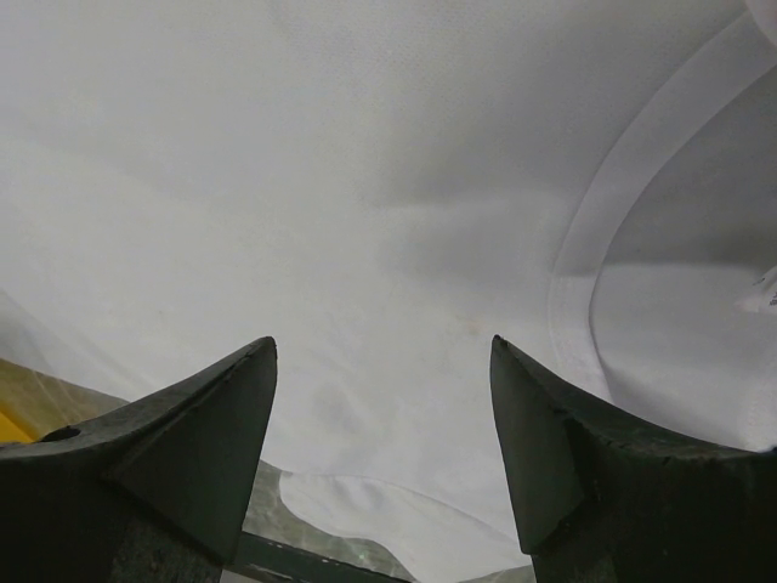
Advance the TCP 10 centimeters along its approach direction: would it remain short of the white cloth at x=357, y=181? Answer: No.
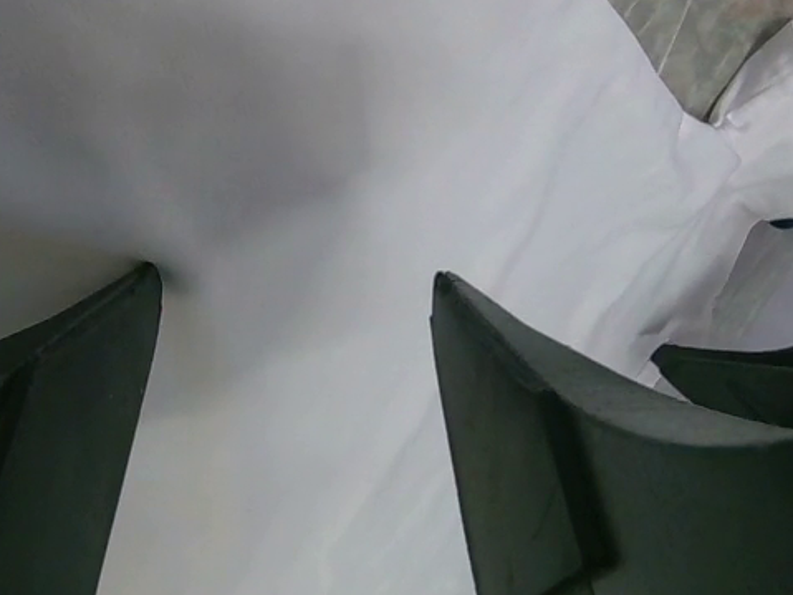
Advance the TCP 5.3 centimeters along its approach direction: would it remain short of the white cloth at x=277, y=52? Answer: No.
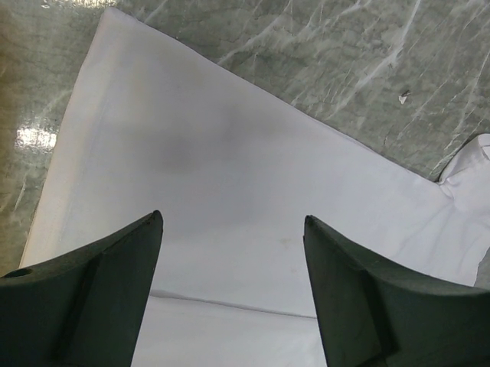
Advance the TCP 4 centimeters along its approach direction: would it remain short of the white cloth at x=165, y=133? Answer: Yes.
